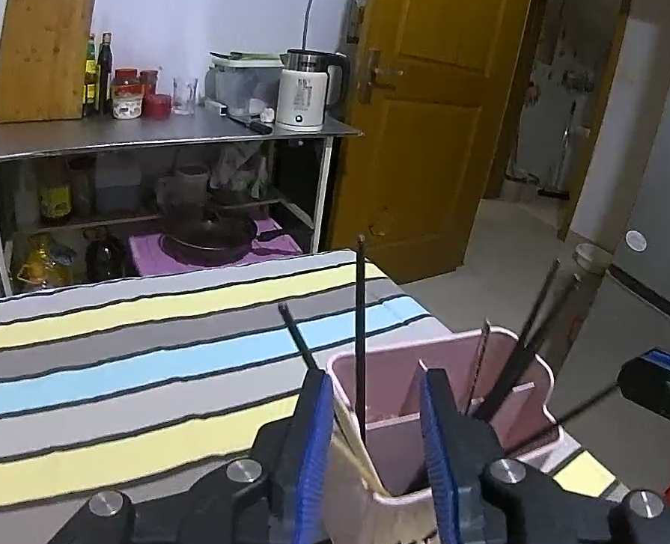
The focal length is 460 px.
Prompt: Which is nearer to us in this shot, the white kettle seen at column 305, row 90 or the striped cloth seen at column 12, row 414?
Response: the striped cloth

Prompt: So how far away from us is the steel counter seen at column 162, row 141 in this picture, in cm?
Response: 109.5 centimetres

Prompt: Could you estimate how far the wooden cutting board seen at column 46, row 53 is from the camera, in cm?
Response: 110.9 centimetres

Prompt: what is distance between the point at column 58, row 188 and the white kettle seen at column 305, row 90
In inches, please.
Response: 33.0 inches

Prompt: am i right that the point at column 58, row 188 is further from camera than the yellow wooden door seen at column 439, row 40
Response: no

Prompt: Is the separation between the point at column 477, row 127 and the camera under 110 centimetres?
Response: no

